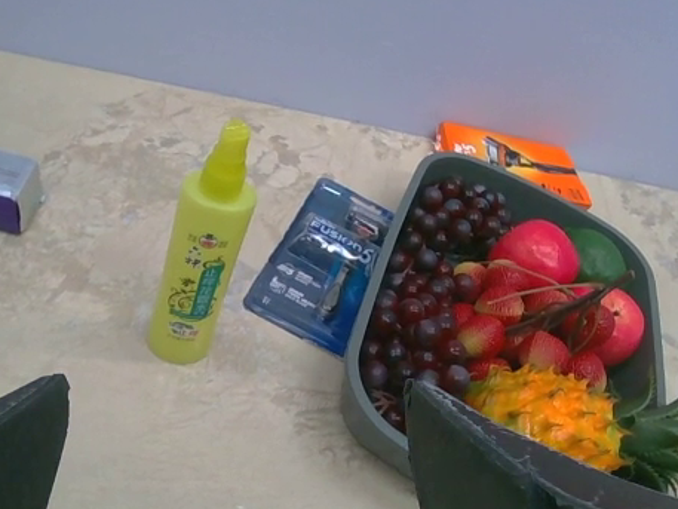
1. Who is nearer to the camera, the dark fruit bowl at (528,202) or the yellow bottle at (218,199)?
The yellow bottle is the nearer one.
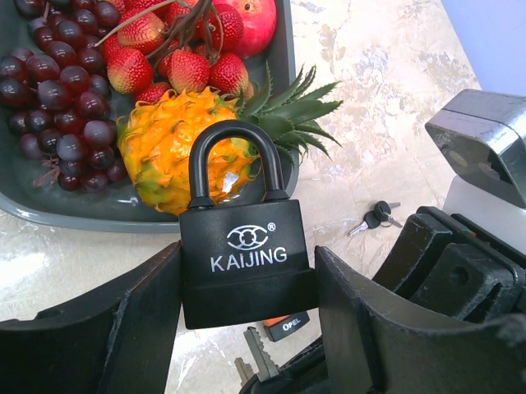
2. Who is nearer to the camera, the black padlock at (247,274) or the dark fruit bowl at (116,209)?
The black padlock is the nearer one.
